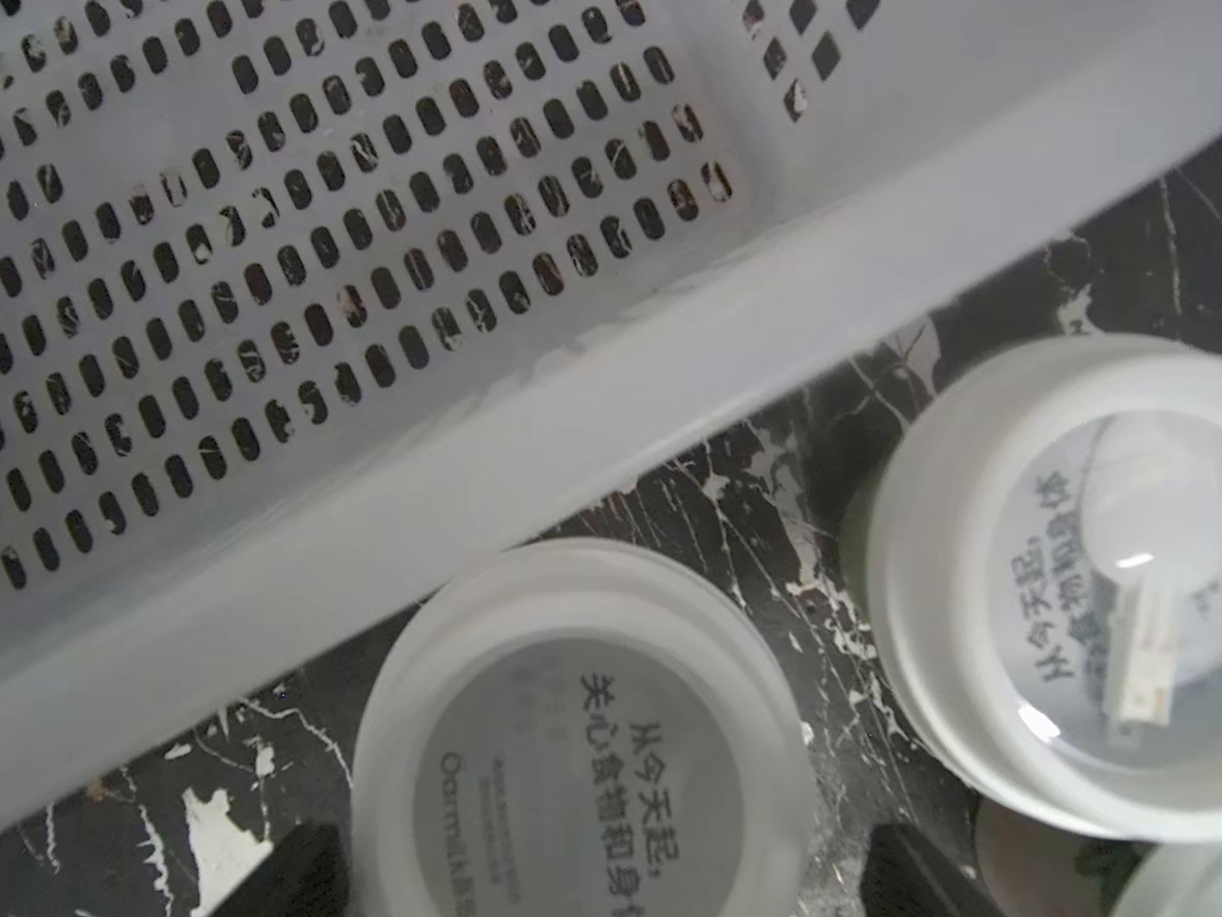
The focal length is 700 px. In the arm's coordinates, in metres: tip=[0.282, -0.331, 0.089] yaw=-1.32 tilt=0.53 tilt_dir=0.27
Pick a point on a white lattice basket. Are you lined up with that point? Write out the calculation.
White lattice basket: pixel (399, 182)
Where the gripper would land: (613, 705)
Error right in the image ~ -0.053 m
Error up in the image ~ 0.123 m
Image right, in the arm's axes = (cos(yaw), sin(yaw)) = (cos(-1.32), sin(-1.32)) = (0.248, -0.969)
Image up, in the arm's axes = (-sin(yaw), cos(yaw)) = (0.969, 0.248)
Move = error right * image right + error up * image up = -0.053 * (0.248, -0.969) + 0.123 * (0.969, 0.248) = (0.106, 0.082) m
Target = tip + move = (0.282, -0.331) + (0.106, 0.082) = (0.388, -0.249) m
Distance to move = sqrt(0.106**2 + 0.082**2) = 0.134 m
Lined up (within 0.02 m)? 0.134 >= 0.02, so no
